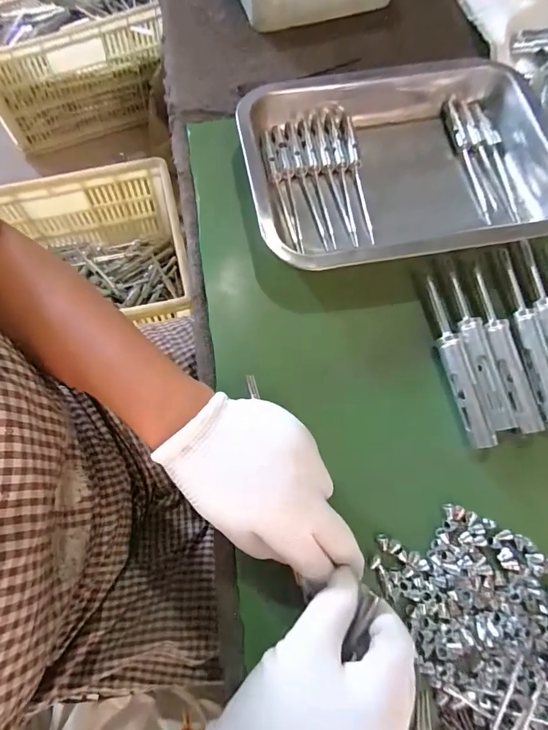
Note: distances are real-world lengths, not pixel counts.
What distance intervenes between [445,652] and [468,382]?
0.187 meters

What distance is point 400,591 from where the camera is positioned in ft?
0.905

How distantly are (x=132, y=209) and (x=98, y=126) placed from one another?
1.321 feet

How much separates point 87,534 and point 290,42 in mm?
526

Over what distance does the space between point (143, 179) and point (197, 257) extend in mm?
532

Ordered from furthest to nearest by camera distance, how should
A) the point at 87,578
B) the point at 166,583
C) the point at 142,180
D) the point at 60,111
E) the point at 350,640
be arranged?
1. the point at 60,111
2. the point at 142,180
3. the point at 166,583
4. the point at 87,578
5. the point at 350,640

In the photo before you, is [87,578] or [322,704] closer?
[322,704]

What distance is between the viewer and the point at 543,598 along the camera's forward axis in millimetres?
284

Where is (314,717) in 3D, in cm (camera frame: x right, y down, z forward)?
(1.7, 17.4, 18.6)

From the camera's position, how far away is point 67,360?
0.851 feet

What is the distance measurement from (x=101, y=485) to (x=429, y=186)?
1.372 ft

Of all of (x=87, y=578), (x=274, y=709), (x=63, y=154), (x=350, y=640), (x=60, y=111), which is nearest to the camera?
(x=274, y=709)

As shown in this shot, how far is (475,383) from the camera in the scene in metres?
0.322

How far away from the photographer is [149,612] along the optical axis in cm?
36.0

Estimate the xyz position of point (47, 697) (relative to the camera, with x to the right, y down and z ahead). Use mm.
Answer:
(-200, 292, 302)

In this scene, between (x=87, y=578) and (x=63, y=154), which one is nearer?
(x=87, y=578)

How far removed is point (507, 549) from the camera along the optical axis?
0.964 ft

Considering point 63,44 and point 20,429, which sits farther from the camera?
point 63,44

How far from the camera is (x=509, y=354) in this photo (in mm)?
334

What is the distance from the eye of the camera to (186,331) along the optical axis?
0.473m

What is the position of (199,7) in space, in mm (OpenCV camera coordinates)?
(-90, -388, 458)

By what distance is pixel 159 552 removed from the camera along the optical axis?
40.3cm

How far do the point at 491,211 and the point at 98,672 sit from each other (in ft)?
1.778
